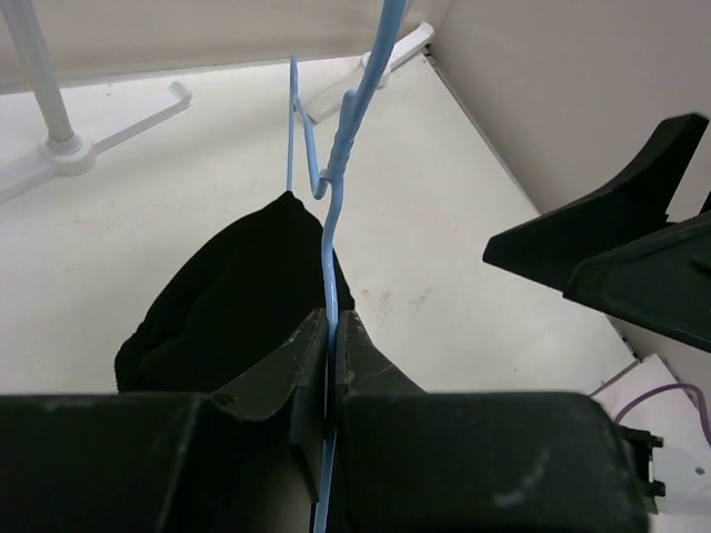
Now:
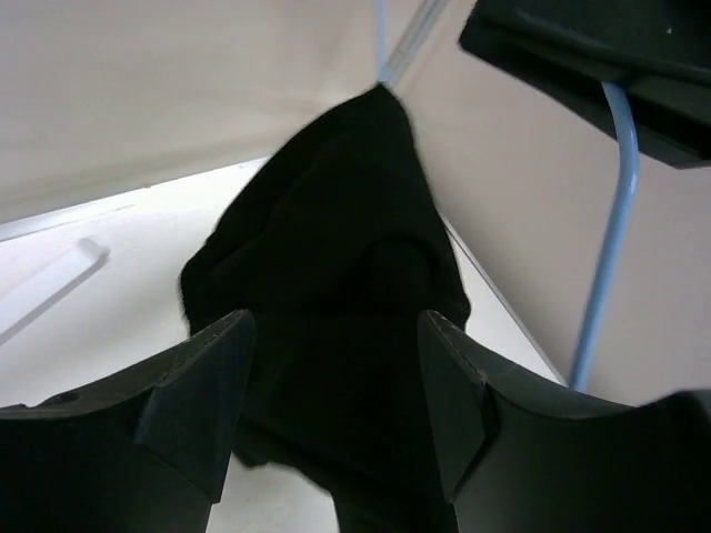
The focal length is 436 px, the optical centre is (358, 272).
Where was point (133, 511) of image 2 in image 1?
on the gripper
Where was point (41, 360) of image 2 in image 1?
[137, 160]
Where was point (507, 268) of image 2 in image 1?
[526, 169]
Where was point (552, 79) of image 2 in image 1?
moved
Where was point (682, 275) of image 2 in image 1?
hidden
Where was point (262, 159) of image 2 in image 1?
[316, 56]
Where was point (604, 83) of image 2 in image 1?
moved
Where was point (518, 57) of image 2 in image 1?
moved
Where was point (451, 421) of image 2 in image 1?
on the gripper
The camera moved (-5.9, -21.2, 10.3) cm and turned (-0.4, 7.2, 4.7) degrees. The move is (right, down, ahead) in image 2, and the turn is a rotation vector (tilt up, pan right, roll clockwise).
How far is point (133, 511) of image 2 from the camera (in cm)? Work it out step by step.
Same point in image 1: it moves with the camera, so can't triangulate
Depth ≈ 7.2 cm
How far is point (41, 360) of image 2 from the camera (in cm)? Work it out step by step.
Same point in image 1: (137, 160)
Lens distortion: small
Corrected for the turn = (137, 160) rotated by (0.4, -7.2, -4.7) degrees = (53, 170)
Shift in y = 170 − 360 = -190 px
Pixels from centre = 170 − 272 = -102 px
Depth = (focal length × move down − pixels from centre × move ahead) / shift = (436 × (-21.2) − (-102) × 10.3) / (-190) = (-9243.2 − (-1050.6)) / (-190) = -8192.6 / (-190) = 43.1 cm
